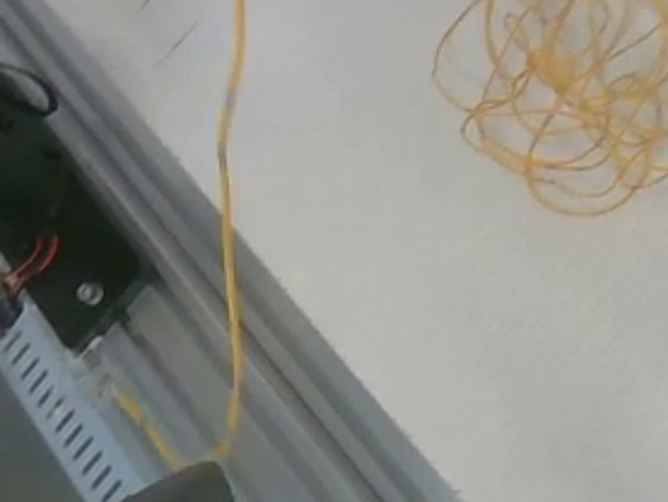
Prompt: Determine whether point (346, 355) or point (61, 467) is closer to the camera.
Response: point (346, 355)

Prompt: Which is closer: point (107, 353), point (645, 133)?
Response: point (645, 133)

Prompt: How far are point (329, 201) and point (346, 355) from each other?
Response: about 3.3 inches

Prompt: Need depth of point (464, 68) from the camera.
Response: about 19.2 inches

